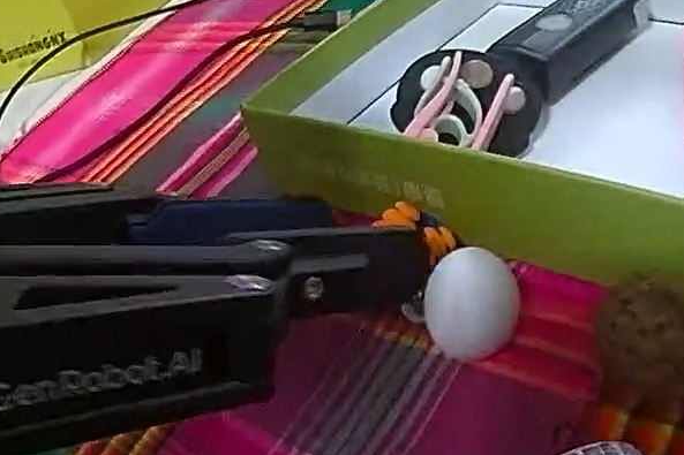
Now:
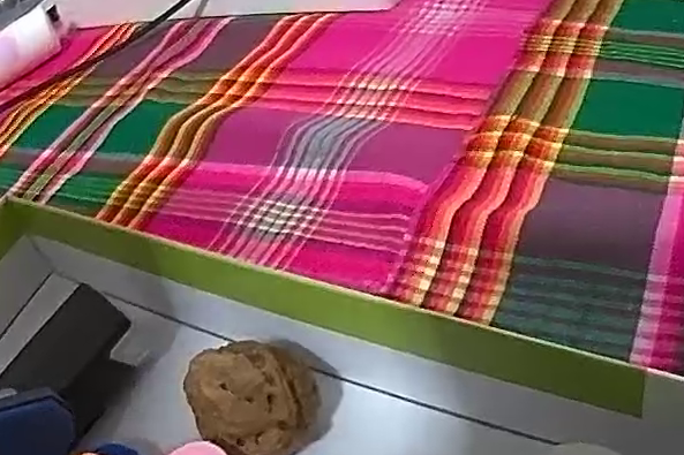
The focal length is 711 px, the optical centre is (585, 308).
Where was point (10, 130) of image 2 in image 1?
out of view
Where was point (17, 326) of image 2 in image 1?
[475, 28]
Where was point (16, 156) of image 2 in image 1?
out of view
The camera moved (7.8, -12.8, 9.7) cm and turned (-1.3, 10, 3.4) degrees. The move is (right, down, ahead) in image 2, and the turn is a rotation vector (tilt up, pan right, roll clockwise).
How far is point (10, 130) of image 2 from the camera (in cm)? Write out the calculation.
In image 1: out of view, so can't triangulate
Estimated depth ≈ 25.7 cm
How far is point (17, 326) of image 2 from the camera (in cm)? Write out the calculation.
In image 1: (475, 28)
Lens distortion: too large to triangulate
Estimated depth ≈ 17.3 cm
